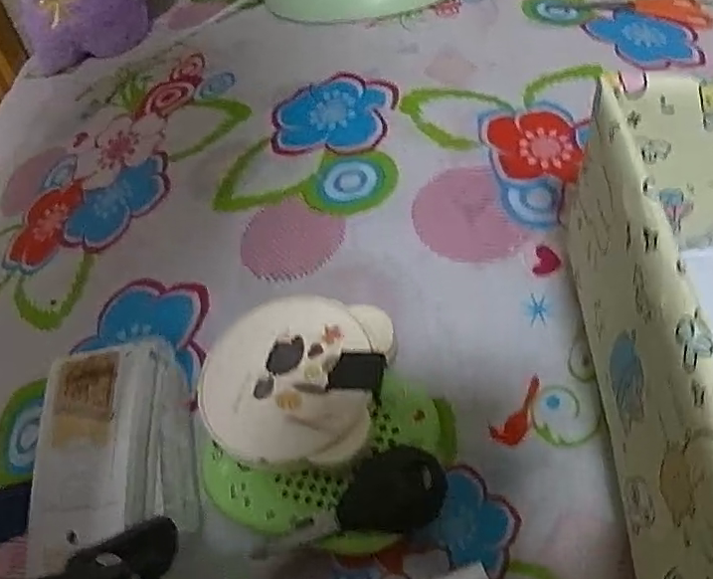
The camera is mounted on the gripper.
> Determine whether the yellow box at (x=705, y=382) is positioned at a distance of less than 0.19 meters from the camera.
Yes
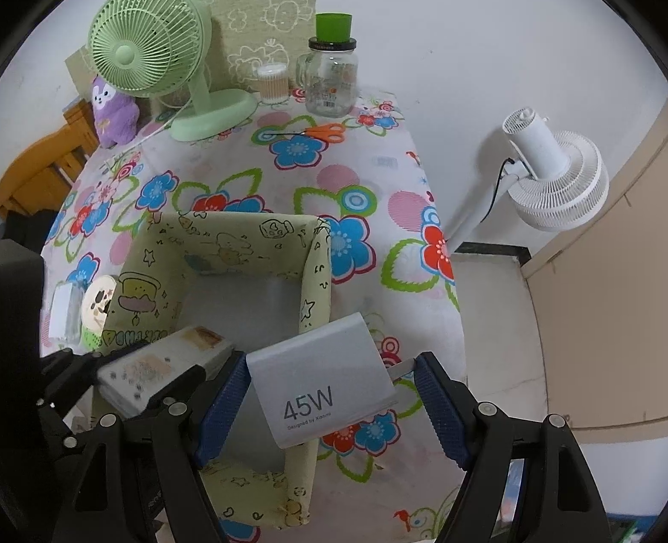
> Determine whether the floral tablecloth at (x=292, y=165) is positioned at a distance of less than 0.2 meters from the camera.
No
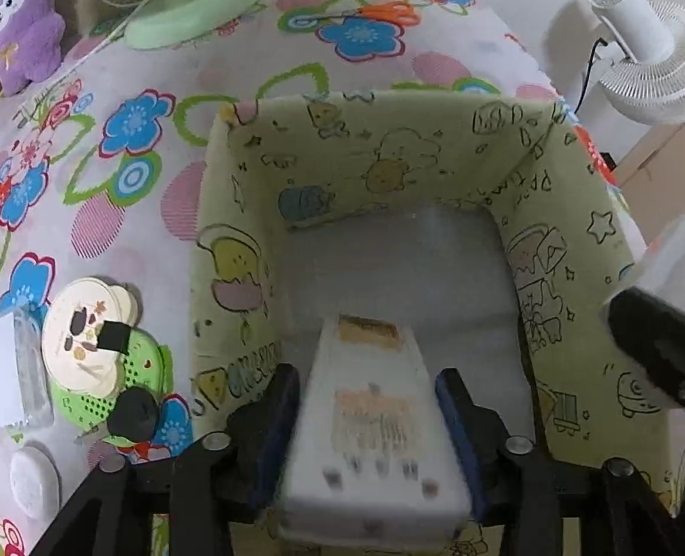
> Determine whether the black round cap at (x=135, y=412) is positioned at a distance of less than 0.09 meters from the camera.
No
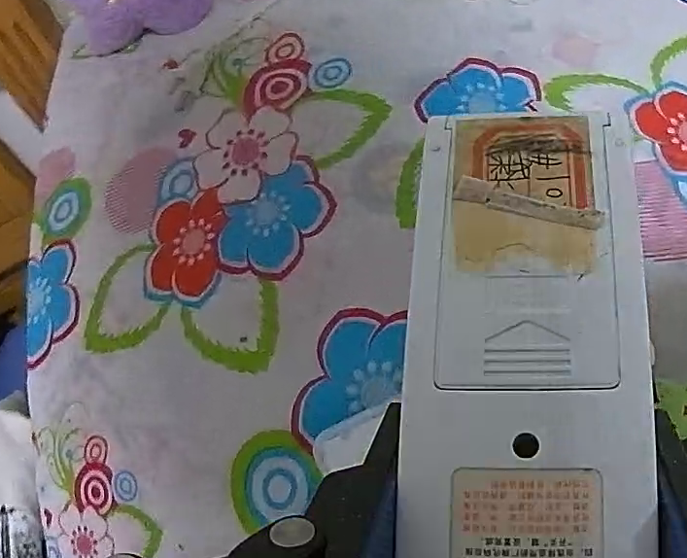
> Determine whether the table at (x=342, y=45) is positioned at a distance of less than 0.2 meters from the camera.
No
